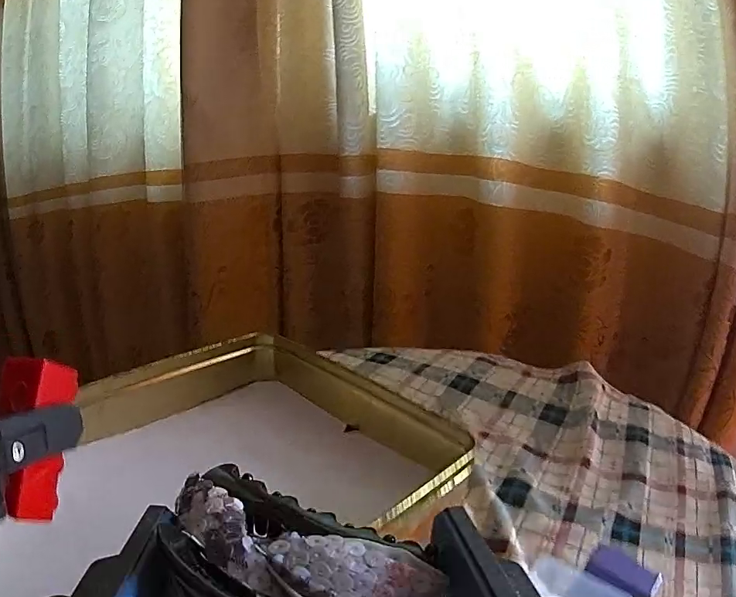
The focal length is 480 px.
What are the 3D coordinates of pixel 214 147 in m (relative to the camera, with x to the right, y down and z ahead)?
(-0.231, -0.247, 0.696)

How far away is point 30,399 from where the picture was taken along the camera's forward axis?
0.141m

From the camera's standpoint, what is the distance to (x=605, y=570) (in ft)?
0.544

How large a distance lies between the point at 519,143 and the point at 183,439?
0.549 meters

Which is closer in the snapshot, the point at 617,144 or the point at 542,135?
the point at 617,144

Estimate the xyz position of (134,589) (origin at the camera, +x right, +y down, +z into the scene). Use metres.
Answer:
(-0.044, 0.054, 0.069)

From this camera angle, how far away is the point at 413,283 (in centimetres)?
71.7

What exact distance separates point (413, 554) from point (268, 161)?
73.3cm

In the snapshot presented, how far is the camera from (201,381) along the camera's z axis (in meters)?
0.322

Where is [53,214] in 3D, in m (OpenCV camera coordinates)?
(-0.813, -0.264, 1.053)

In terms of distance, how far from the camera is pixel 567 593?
0.499 ft

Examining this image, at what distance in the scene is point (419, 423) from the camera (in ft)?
0.895

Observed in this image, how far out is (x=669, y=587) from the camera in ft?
0.616

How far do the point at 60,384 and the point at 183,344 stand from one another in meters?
0.824

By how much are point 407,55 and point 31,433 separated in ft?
2.148

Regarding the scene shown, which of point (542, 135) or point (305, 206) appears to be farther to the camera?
point (305, 206)

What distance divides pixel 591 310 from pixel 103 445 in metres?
0.587

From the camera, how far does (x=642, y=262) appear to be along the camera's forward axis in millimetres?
584

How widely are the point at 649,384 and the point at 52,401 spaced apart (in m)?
0.701

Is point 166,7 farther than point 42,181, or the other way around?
point 42,181

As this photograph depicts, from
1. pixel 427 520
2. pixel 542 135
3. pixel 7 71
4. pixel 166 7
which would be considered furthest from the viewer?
pixel 7 71

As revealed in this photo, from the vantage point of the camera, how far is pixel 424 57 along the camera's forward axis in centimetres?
62.8

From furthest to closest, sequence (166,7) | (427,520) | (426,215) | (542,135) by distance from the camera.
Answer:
(166,7) → (426,215) → (542,135) → (427,520)
